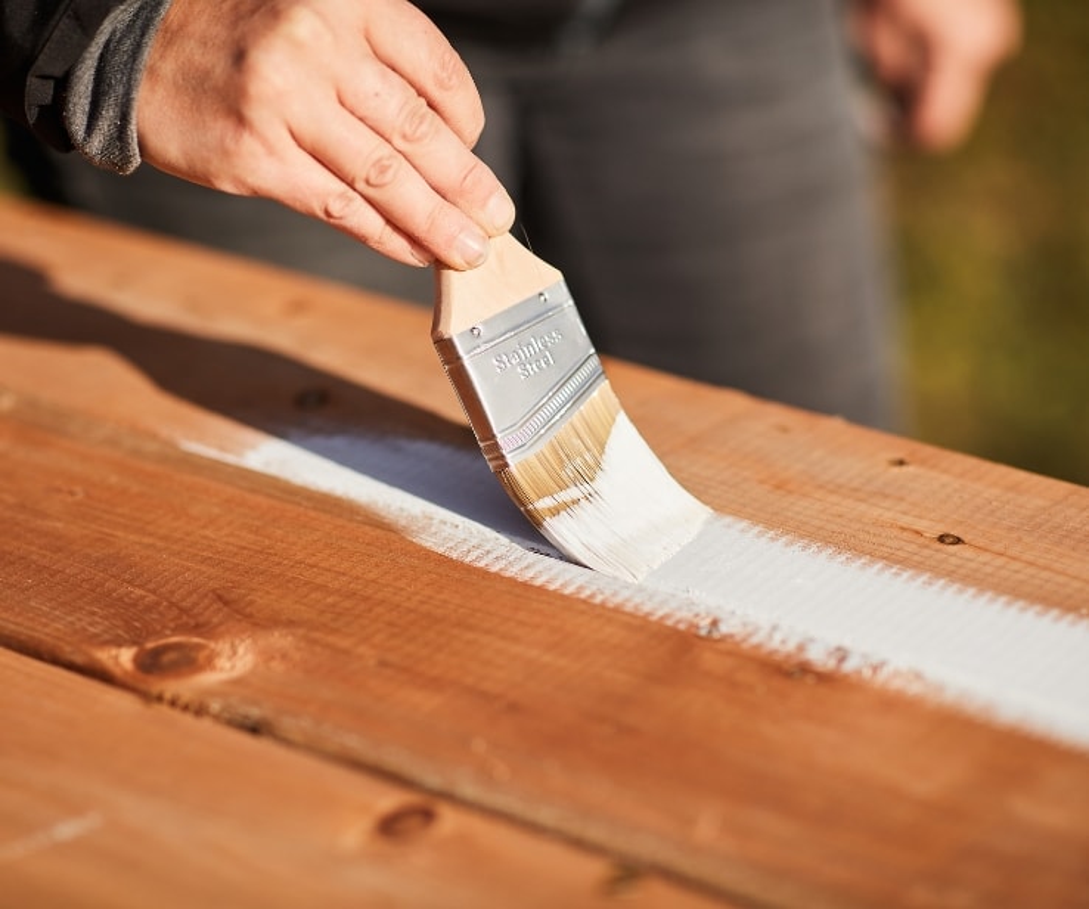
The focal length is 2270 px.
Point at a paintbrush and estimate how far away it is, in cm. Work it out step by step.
Location: (555, 418)
Edge pixels: (443, 267), (650, 568)
Span in the image = √((650 − 443)² + (568 − 267)²) = 365 px
Physical span ≈ 12.7 cm
Distance = focal length × physical span / span in the image = 2270 × 12.7 / 365 = 79.0 cm
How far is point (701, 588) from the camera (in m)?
0.77
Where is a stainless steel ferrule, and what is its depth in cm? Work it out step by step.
Location: (523, 374)
Edge pixels: (480, 446), (570, 294)
Span in the image = √((570 − 480)² + (446 − 294)²) = 177 px
Physical span ≈ 6.1 cm
Distance = focal length × physical span / span in the image = 2270 × 6.1 / 177 = 78.2 cm
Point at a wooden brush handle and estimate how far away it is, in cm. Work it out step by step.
Location: (489, 287)
Edge pixels: (431, 323), (540, 258)
Span in the image = √((540 − 431)² + (323 − 258)²) = 127 px
Physical span ≈ 4.4 cm
Distance = focal length × physical span / span in the image = 2270 × 4.4 / 127 = 78.6 cm
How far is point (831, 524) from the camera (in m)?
0.81
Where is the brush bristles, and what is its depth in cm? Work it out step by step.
Location: (605, 493)
Edge pixels: (545, 444), (678, 551)
Span in the image = √((678 − 545)² + (551 − 444)²) = 171 px
Physical span ≈ 6.0 cm
Distance = focal length × physical span / span in the image = 2270 × 6.0 / 171 = 79.6 cm
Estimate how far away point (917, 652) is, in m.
0.73
